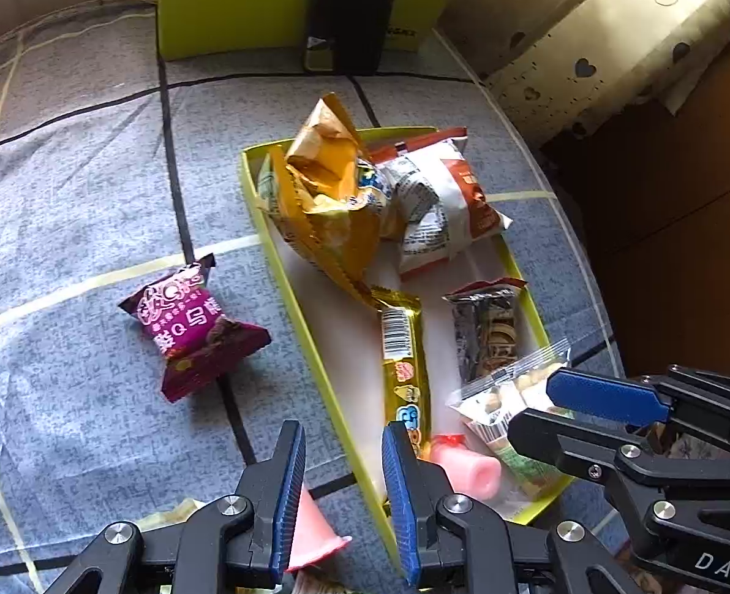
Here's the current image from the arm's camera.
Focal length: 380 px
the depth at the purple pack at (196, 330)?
168 millimeters

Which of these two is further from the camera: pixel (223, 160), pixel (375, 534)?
pixel (223, 160)

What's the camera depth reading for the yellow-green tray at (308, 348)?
194 millimeters

